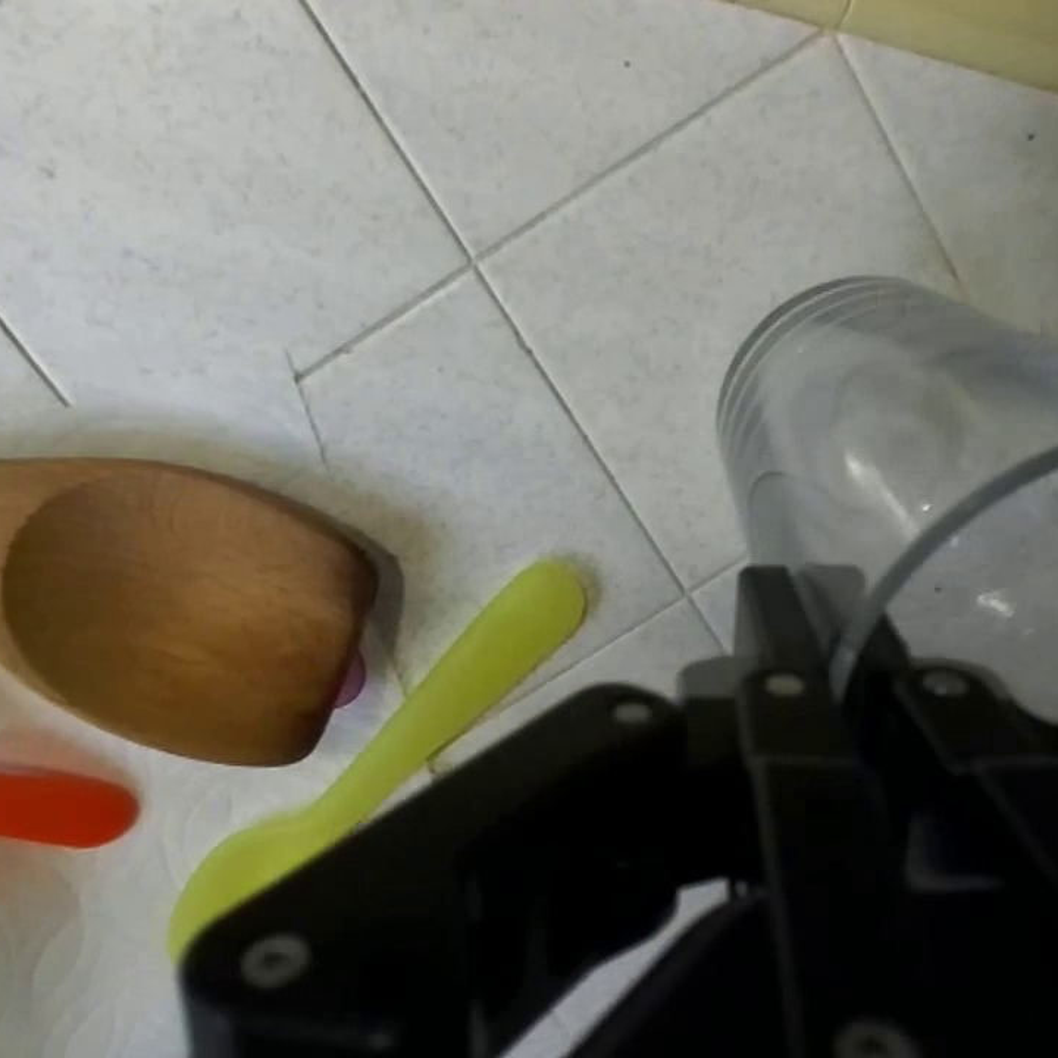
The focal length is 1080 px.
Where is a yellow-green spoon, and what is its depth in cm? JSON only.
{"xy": [525, 622], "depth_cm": 30.1}
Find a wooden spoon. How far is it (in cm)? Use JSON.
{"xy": [159, 589], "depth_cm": 27.3}
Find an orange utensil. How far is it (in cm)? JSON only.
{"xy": [41, 805], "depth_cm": 29.5}
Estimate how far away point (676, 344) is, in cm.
29.1
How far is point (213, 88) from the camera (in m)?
0.263
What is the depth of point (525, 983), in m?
0.104
